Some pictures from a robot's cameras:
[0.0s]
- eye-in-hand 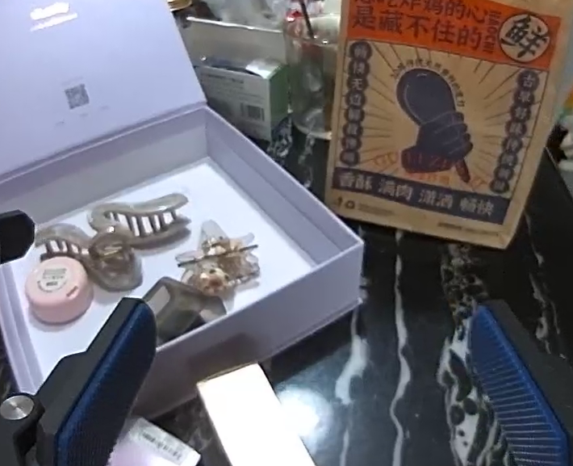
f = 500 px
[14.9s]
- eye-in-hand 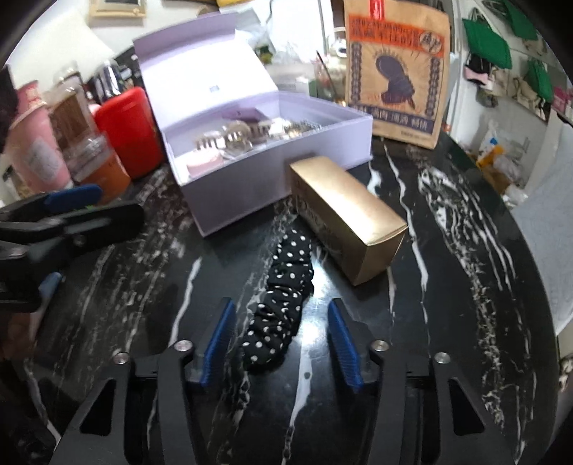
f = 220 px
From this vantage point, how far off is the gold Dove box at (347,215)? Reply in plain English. I'd say 13.0 cm.
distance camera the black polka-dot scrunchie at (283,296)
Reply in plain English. That's 12.9 cm.
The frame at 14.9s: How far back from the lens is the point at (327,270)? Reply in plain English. Maybe 16.0 cm.
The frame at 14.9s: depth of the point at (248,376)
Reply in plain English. Depth: 11.8 cm.
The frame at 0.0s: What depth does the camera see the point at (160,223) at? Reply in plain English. Around 38.5 cm.
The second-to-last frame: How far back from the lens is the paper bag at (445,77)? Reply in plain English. 30.5 cm, roughly.
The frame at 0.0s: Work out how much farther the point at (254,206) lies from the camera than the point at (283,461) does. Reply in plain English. I'd say 19.8 cm.
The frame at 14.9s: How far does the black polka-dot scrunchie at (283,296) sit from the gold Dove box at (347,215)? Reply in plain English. Around 6.3 cm, point to point.
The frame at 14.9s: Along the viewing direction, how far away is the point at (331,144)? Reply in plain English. 20.7 cm.
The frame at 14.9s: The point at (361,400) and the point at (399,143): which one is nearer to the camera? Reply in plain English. The point at (361,400) is nearer the lens.
